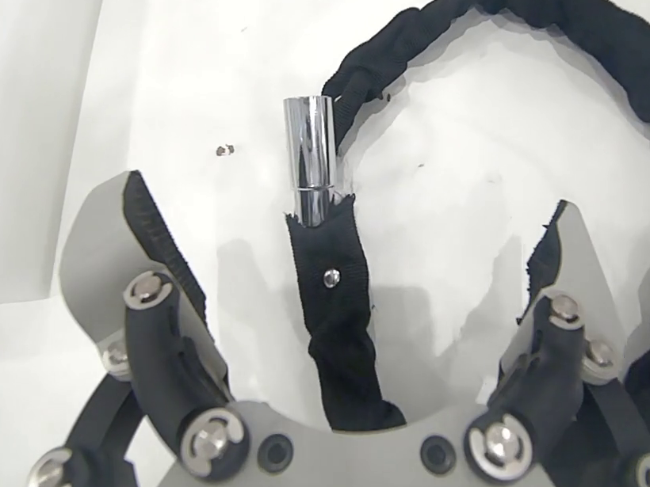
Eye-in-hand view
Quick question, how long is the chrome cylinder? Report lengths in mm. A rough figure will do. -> 49
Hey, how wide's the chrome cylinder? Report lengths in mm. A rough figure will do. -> 18
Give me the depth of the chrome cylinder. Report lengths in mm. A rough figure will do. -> 143
